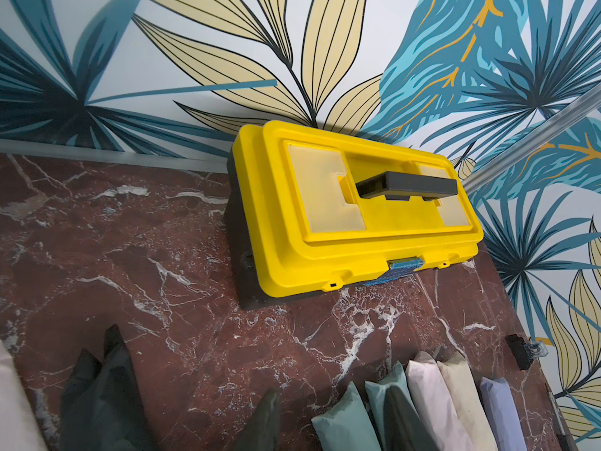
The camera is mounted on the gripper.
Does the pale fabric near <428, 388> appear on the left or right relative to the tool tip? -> right
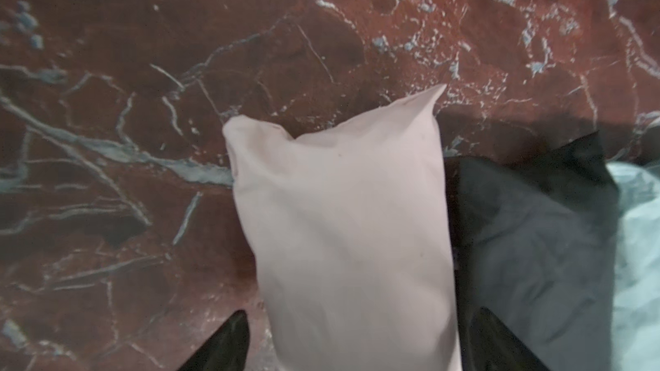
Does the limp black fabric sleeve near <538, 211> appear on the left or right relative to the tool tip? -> right
